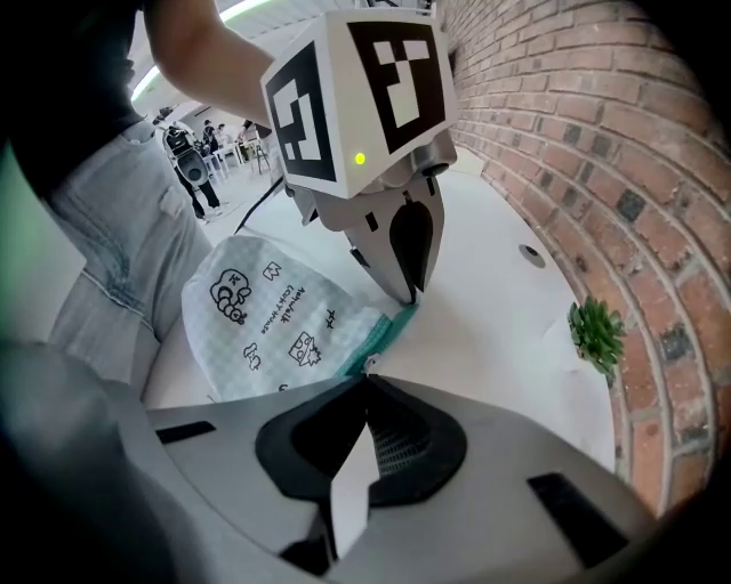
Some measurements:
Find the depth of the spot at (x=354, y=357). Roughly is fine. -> 128 millimetres.
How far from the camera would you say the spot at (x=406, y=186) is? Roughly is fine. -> 112 millimetres.
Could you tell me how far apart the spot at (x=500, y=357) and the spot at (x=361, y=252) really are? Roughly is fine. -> 167 millimetres.
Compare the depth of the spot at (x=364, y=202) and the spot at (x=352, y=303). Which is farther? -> The spot at (x=352, y=303).
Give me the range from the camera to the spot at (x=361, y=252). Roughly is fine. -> 121 millimetres.
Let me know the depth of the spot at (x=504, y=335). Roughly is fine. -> 153 millimetres.
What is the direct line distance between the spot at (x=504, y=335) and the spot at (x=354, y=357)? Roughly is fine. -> 158 millimetres.
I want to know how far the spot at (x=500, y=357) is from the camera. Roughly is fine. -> 140 millimetres.
